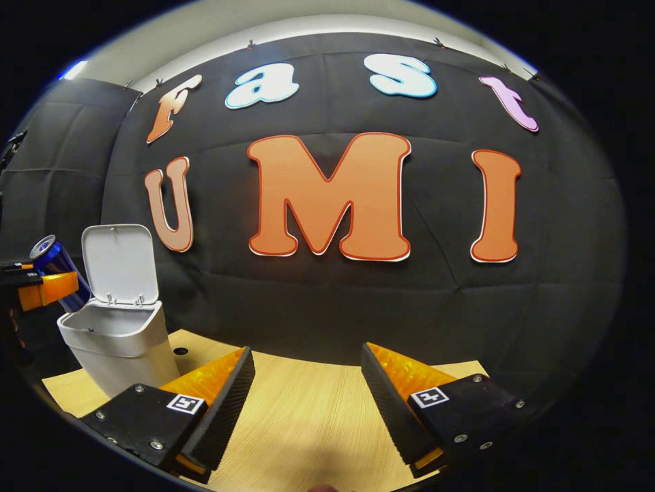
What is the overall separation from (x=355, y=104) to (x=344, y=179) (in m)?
0.21

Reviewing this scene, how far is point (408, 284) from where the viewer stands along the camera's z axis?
17.25 inches

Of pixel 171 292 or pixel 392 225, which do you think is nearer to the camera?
pixel 392 225

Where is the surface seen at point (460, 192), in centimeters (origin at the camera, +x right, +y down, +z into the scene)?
(28.3, -12.7, 38.2)

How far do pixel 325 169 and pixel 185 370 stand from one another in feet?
2.21

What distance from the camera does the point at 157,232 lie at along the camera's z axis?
52.3 centimetres

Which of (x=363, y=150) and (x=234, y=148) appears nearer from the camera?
(x=363, y=150)

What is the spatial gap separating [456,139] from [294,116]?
37.2 centimetres

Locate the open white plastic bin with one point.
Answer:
(117,331)

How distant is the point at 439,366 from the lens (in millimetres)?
479

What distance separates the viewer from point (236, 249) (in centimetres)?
49.3

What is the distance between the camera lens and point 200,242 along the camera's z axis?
0.51 m

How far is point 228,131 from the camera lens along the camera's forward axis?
45.3 cm

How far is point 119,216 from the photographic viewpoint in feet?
1.65

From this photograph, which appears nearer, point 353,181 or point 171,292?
point 353,181

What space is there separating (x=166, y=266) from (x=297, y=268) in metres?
0.44

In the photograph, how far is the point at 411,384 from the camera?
84 millimetres

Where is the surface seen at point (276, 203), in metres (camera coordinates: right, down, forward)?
(-0.107, -0.105, 0.448)
